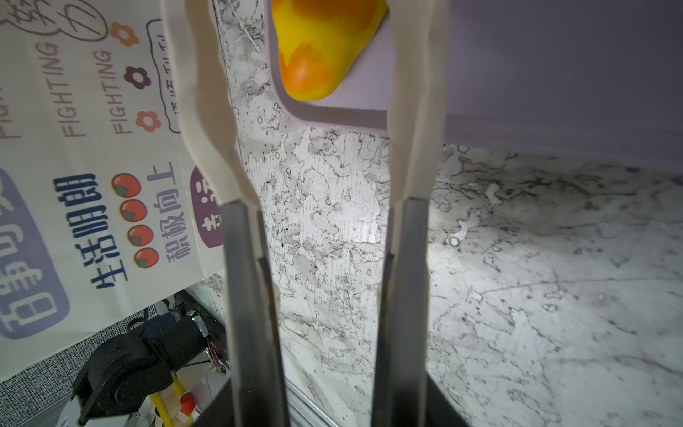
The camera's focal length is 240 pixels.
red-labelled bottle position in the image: not in frame
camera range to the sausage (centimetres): not visible
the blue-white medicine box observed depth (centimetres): not visible
